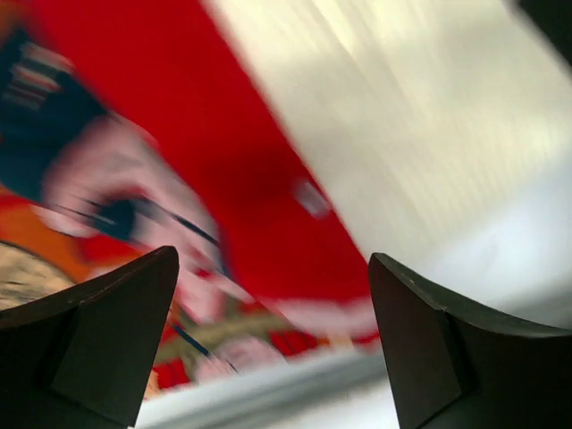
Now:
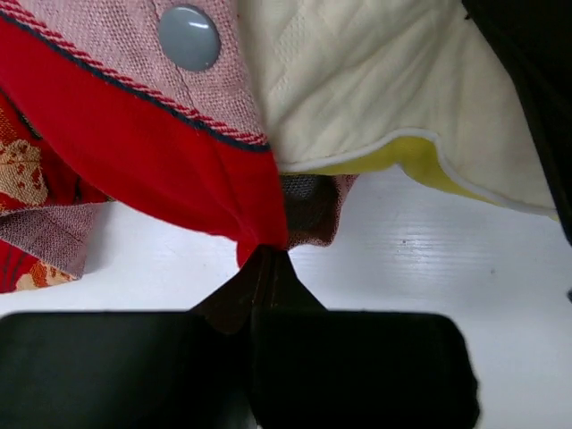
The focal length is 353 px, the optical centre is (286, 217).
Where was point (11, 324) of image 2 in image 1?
on the gripper
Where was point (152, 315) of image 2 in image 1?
on the gripper
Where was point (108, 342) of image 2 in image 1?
on the gripper
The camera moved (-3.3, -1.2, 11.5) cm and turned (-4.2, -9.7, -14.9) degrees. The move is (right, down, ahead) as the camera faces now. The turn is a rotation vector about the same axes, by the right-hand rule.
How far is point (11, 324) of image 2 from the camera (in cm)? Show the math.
Same point in image 1: it moves with the camera, so can't triangulate
Depth ~ 3.4 cm
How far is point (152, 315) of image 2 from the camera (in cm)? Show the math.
Same point in image 1: it moves with the camera, so can't triangulate
Depth ~ 3.5 cm
